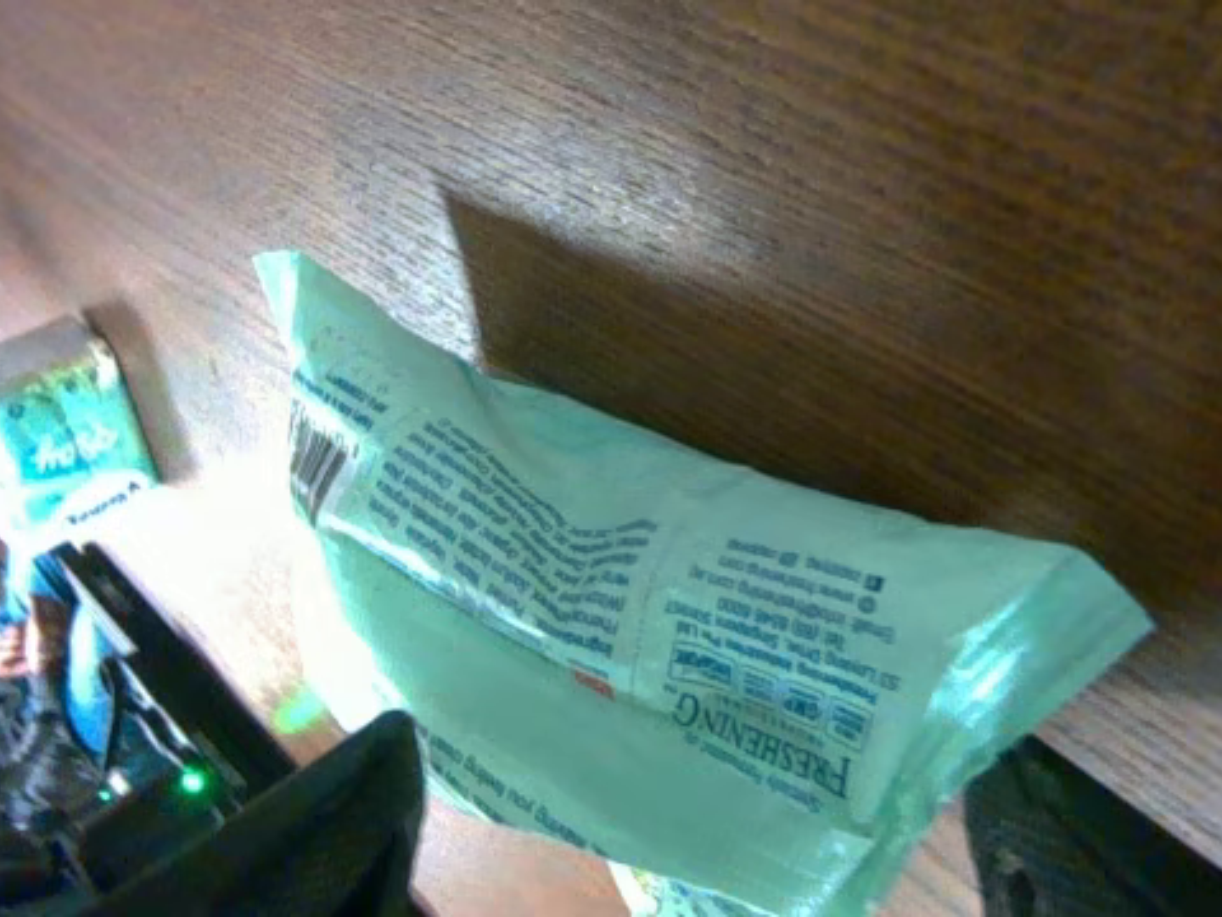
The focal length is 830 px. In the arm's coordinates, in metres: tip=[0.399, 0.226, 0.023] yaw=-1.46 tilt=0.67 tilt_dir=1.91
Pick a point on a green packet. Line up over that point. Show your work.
Green packet: pixel (711, 661)
Where the gripper would land: (688, 758)
Error right in the image: about -0.001 m
Error up in the image: about 0.011 m
Image right, in the arm's axes = (cos(yaw), sin(yaw)) = (cos(-1.46), sin(-1.46)) = (0.111, -0.994)
Image up, in the arm's axes = (-sin(yaw), cos(yaw)) = (0.994, 0.111)
Move = error right * image right + error up * image up = -0.001 * (0.111, -0.994) + 0.011 * (0.994, 0.111) = (0.011, 0.002) m
Target = tip + move = (0.399, 0.226) + (0.011, 0.002) = (0.410, 0.228) m
Distance to move = sqrt(0.011^2 + 0.002^2) = 0.011 m
Lined up before the move (within 0.02 m)? 0.011 < 0.02, so yes
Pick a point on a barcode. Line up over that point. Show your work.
Barcode: pixel (322, 449)
Where the gripper would land: (688, 758)
Error right in the image: about -0.070 m
Error up in the image: about 0.015 m
Image right, in the arm's axes = (cos(yaw), sin(yaw)) = (cos(-1.46), sin(-1.46)) = (0.111, -0.994)
Image up, in the arm's axes = (-sin(yaw), cos(yaw)) = (0.994, 0.111)
Move = error right * image right + error up * image up = -0.070 * (0.111, -0.994) + 0.015 * (0.994, 0.111) = (0.007, 0.071) m
Target = tip + move = (0.399, 0.226) + (0.007, 0.071) = (0.406, 0.297) m
Distance to move = sqrt(0.007^2 + 0.071^2) = 0.071 m
Lined up before the move (within 0.02 m)? 0.071 >= 0.02, so no
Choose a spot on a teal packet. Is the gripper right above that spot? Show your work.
Teal packet: pixel (26, 398)
Where the gripper would land: (688, 758)
Error right in the image: about -0.284 m
Error up in the image: about -0.051 m (measured in the arm's xy plane; from this camera angle, the point appears above the landing spot)
Image right, in the arm's axes = (cos(yaw), sin(yaw)) = (cos(-1.46), sin(-1.46)) = (0.111, -0.994)
Image up, in the arm's axes = (-sin(yaw), cos(yaw)) = (0.994, 0.111)
Move = error right * image right + error up * image up = -0.284 * (0.111, -0.994) + (-0.051) * (0.994, 0.111) = (-0.082, 0.277) m
Target = tip + move = (0.399, 0.226) + (-0.082, 0.277) = (0.317, 0.503) m
Distance to move = sqrt((-0.082)^2 + 0.277^2) = 0.289 m
Lined up (within 0.02 m)? 0.289 >= 0.02, so no
